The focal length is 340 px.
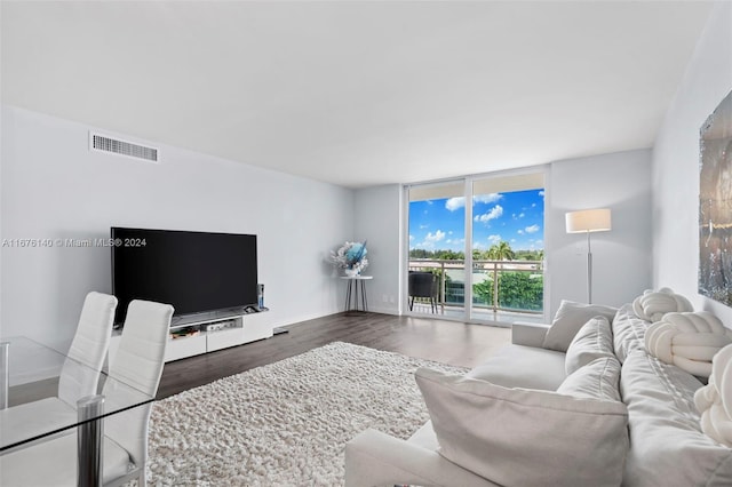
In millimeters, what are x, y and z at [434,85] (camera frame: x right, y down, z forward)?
(524, -1220, 2646)

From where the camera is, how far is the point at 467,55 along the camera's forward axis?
2.26m

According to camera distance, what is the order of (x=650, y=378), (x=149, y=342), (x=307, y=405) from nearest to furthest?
1. (x=650, y=378)
2. (x=149, y=342)
3. (x=307, y=405)

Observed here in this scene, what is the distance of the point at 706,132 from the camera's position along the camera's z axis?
184 cm

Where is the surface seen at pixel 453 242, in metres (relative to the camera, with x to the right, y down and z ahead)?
(1.56, -0.01, 6.12)

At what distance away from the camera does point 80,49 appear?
2188 millimetres

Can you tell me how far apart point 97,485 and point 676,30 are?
139 inches

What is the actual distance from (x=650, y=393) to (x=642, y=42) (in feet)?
7.21

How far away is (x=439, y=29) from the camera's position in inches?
78.7

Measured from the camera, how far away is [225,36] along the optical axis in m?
2.06

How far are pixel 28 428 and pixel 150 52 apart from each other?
7.01 ft

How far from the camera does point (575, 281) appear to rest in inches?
188

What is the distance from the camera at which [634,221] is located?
4398mm

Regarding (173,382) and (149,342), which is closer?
(149,342)

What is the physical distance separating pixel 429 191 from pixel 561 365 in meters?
4.63

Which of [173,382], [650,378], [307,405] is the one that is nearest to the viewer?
[650,378]

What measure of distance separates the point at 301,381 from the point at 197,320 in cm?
185

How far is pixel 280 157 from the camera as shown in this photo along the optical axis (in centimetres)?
469

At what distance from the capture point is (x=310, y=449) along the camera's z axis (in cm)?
205

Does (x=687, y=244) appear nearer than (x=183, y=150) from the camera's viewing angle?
Yes

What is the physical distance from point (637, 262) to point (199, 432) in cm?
512

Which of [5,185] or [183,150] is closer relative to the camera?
[5,185]

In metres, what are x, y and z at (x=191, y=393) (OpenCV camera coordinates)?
(-1.45, 1.25, 2.86)
